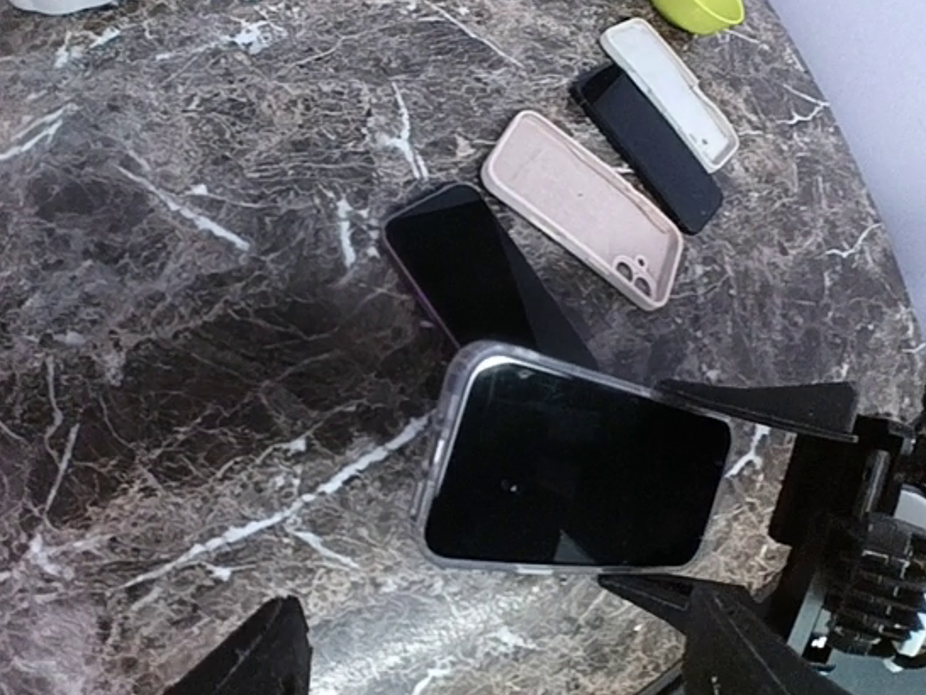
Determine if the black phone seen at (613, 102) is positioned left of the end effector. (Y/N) N
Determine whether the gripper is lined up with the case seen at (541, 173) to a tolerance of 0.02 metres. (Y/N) N
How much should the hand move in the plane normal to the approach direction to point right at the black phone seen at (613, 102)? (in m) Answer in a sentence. Move the gripper 0.094 metres to the right and 0.070 metres up.
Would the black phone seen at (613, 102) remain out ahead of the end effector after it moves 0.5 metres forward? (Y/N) N
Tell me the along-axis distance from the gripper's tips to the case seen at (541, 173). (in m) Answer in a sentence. Only counting the approach direction, the case seen at (541, 173) is forward of the fingertip plane by 0.313 metres.
